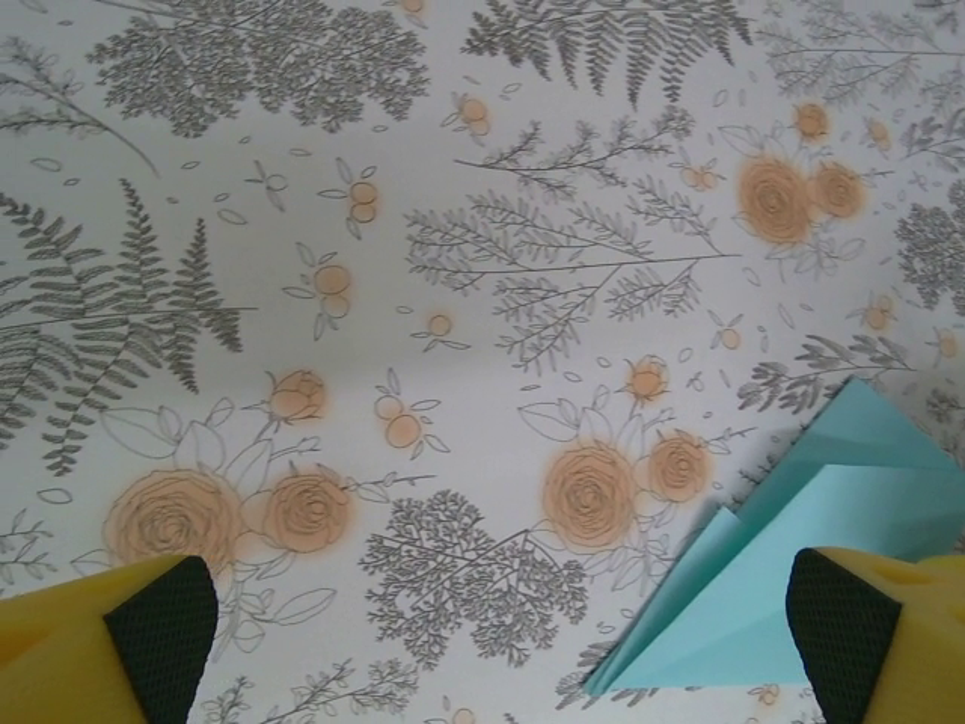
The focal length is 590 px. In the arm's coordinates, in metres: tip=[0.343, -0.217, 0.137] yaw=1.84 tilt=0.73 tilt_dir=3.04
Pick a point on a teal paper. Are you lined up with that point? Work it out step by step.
Teal paper: at (863, 483)
Spot straight below the gripper: (391, 532)
Error right in the image ≈ 0.202 m
Error up in the image ≈ 0.014 m
Image right, in the arm's axes = (cos(yaw), sin(yaw)) = (cos(1.84), sin(1.84)) = (-0.266, 0.964)
Image up, in the arm's axes = (-sin(yaw), cos(yaw)) = (-0.964, -0.266)
Move = error right × image right + error up × image up = 0.202 × (-0.266, 0.964) + 0.014 × (-0.964, -0.266) = (-0.067, 0.191) m
New position = tip + move = (0.343, -0.217) + (-0.067, 0.191) = (0.276, -0.026) m
Distance to move = √((-0.067)² + 0.191²) = 0.202 m
Lined up (within 0.02 m)? 0.202 ≥ 0.02, so no
